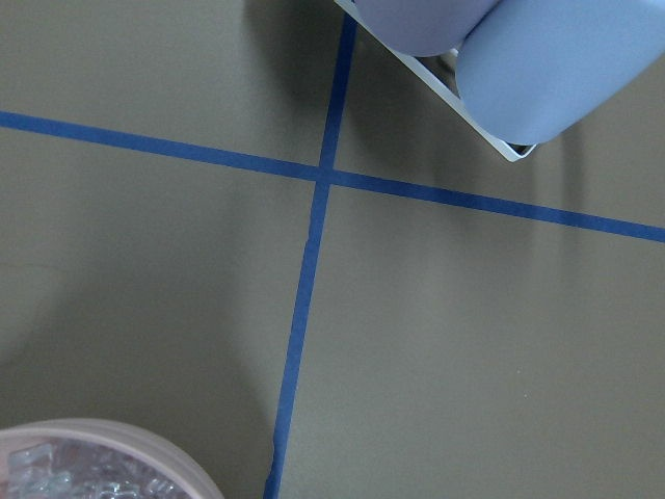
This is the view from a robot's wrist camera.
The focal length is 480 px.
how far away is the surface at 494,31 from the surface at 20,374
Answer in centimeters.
They're about 34.8 cm apart.
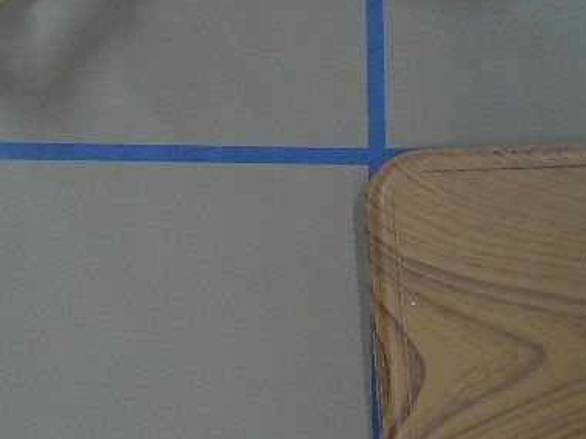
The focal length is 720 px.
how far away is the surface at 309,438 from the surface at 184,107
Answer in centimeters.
They're about 19.1 cm apart.
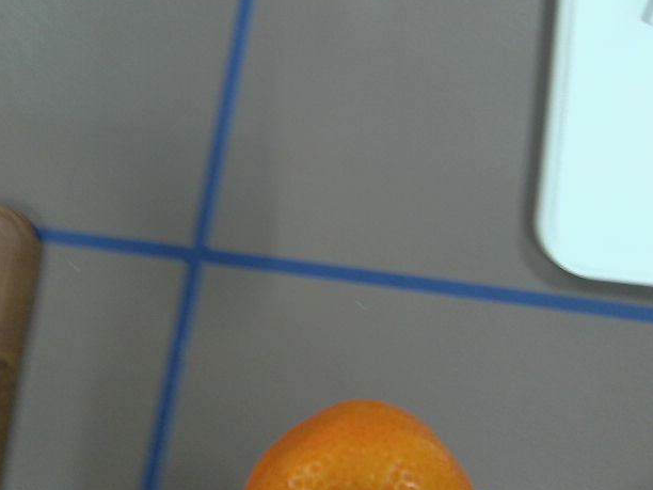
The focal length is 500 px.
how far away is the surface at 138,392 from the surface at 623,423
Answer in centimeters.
They're about 31.0 cm apart.
